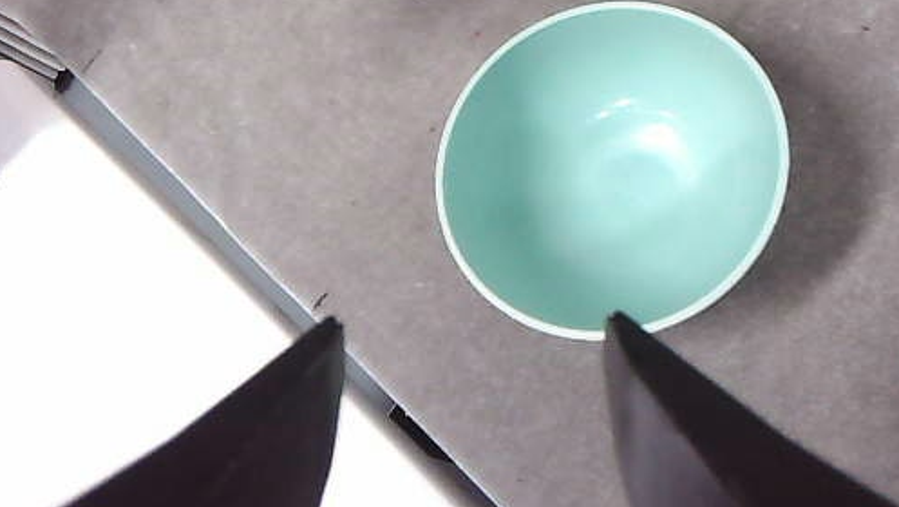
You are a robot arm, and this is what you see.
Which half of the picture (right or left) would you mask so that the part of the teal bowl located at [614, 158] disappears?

right

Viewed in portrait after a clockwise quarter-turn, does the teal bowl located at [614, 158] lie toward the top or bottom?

bottom

